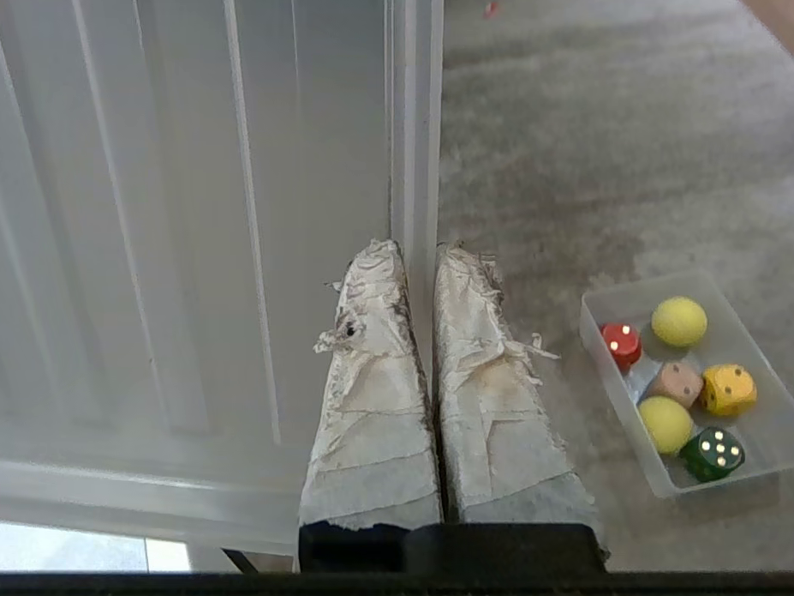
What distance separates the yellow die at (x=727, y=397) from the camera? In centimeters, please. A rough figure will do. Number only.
67
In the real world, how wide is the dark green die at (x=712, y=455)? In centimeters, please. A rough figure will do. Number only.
6
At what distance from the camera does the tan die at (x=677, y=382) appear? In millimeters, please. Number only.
678
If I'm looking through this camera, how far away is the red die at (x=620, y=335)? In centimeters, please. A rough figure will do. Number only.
72
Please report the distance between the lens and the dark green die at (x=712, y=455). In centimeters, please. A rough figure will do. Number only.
63
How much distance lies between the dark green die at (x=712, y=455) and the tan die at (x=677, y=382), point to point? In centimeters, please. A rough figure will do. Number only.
9
